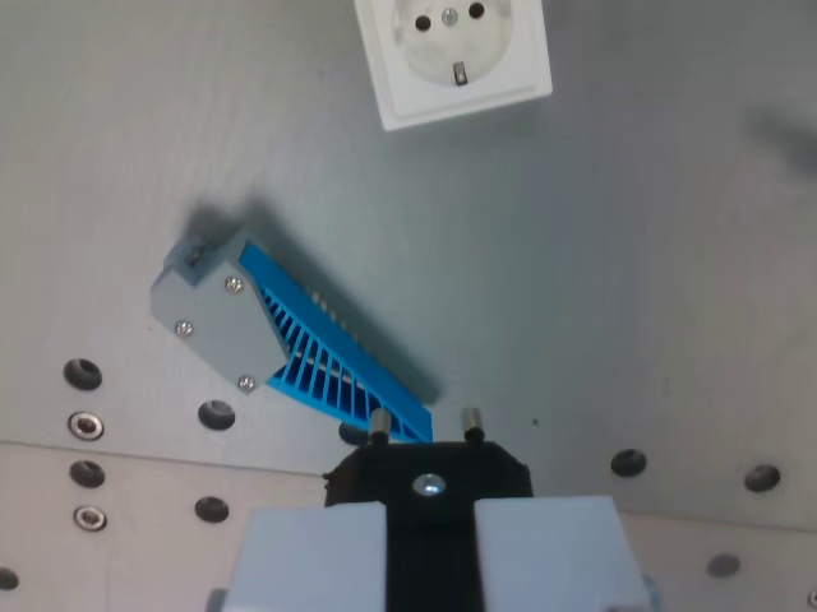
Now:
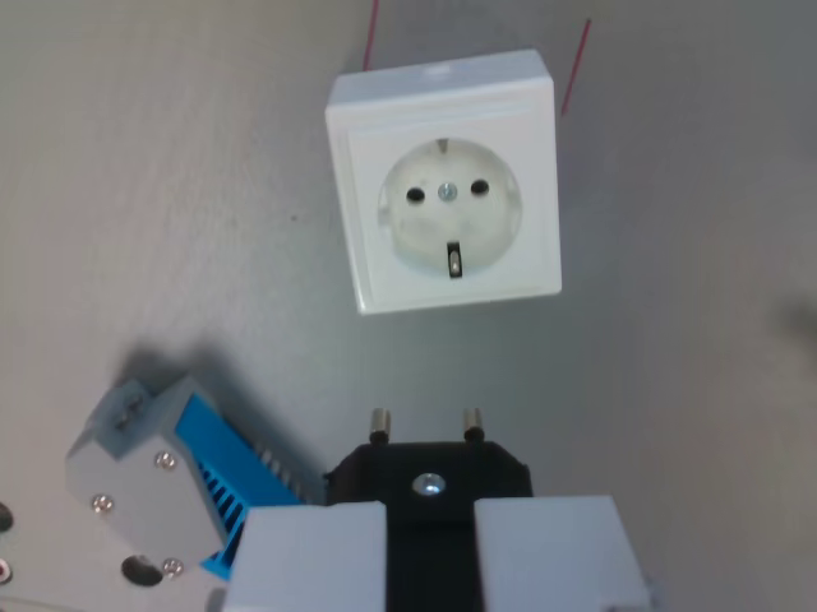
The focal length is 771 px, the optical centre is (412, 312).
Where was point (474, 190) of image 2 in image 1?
[472, 14]
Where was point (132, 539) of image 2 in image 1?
[210, 361]
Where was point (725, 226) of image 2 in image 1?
[692, 45]
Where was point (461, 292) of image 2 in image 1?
[468, 99]
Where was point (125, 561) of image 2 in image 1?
[201, 408]
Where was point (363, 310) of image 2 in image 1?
[387, 127]
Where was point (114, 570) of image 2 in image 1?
[192, 416]
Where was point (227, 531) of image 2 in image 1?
[289, 349]
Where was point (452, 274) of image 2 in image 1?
[459, 83]
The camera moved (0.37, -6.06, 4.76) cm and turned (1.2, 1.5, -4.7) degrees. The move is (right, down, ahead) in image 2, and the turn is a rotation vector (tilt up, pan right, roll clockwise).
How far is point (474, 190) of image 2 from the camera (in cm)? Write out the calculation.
Same point in image 1: (472, 14)
Lens distortion: small
With the camera's turn undone = (472, 14) rotated by (-1.2, -1.5, 4.7) degrees = (475, 38)
Disparity in y = 38 − 190 = -152 px
Pixels from centre = 38 − 312 = -274 px
Depth = (focal length × move down − pixels from centre × move ahead) / disparity = (771 × (-6.06) − (-274) × 4.76) / (-152) = (-4672.26 − (-1304.24)) / (-152) = -3368.02 / (-152) = 22.2 cm
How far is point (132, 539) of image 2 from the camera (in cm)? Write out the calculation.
Same point in image 1: (210, 361)
Lens distortion: small
With the camera's turn undone = (210, 361) rotated by (-1.2, -1.5, 4.7) degrees = (184, 360)
Disparity in y = 360 − 539 = -179 px
Pixels from centre = 360 − 312 = 48 px
Depth = (focal length × move down − pixels from centre × move ahead) / disparity = (771 × (-6.06) − 48 × 4.76) / (-179) = (-4672.26 − 228.48) / (-179) = -4900.74 / (-179) = 27.4 cm
